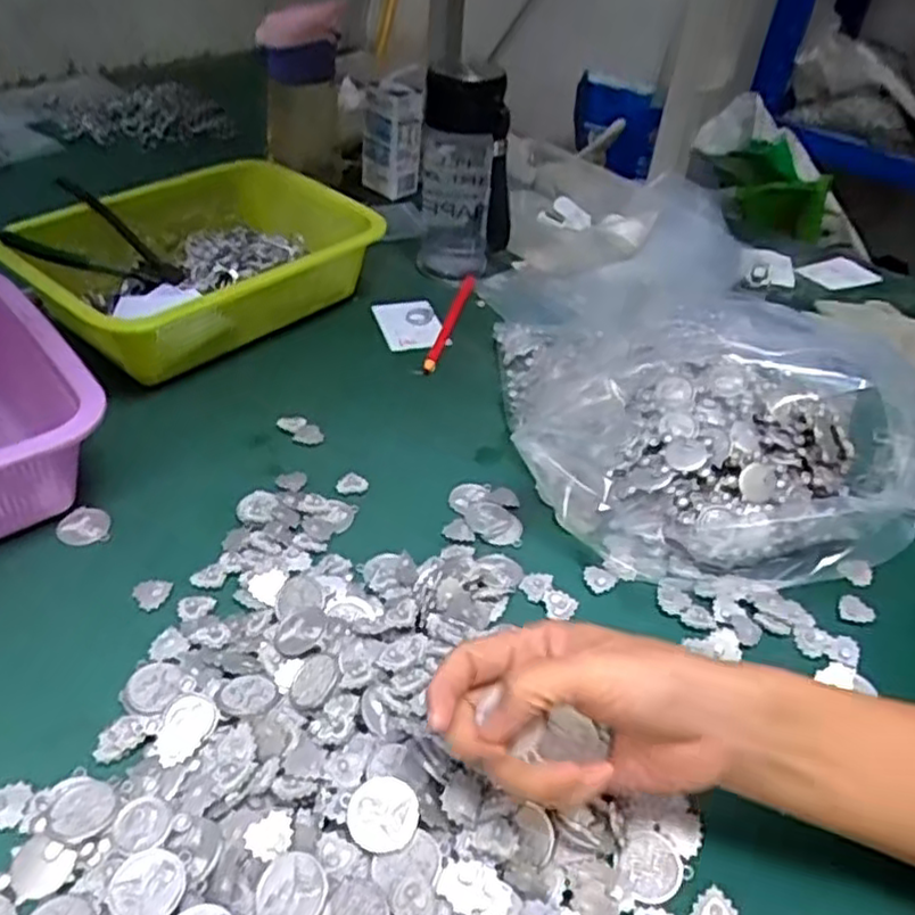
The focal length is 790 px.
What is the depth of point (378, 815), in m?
0.333
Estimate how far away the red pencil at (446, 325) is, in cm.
69.2
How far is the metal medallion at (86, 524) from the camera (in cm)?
48.0
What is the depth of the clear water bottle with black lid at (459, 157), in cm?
74.2
